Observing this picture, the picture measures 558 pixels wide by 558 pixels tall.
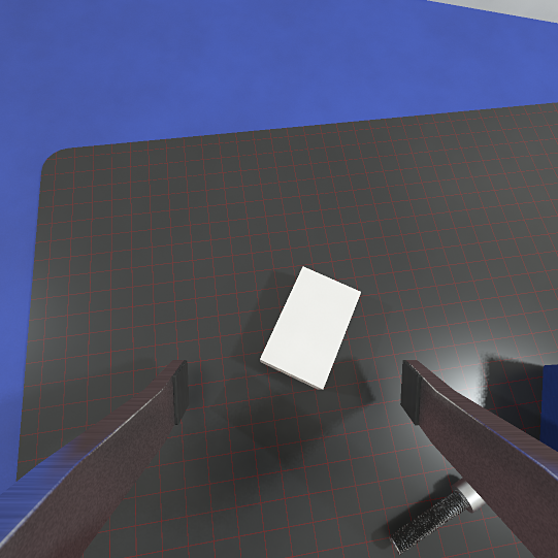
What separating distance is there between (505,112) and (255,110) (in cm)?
17.9

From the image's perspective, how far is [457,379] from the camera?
18.0 centimetres

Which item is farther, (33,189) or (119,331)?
(33,189)

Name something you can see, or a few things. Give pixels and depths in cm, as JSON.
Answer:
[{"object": "bolt", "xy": [437, 516], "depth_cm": 15.1}, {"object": "block", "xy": [310, 328], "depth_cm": 16.7}]

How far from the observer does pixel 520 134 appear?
23.4 centimetres

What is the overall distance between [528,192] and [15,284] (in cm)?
31.9

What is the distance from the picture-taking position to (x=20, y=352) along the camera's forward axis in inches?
6.93

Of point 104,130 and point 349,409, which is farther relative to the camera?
point 104,130

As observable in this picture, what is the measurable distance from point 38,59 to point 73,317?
198 mm

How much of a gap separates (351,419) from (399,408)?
0.086 feet

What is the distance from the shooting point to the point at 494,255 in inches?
8.02

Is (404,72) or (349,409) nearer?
(349,409)

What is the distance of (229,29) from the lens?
25.7cm

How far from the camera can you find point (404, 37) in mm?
261

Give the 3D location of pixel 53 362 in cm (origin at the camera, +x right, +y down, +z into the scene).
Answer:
(-11.8, 4.4, 17.4)

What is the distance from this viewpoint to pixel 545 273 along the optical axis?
201 mm

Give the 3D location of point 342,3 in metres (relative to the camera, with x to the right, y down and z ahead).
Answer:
(0.052, -0.223, 0.271)

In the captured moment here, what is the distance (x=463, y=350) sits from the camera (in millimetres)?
185
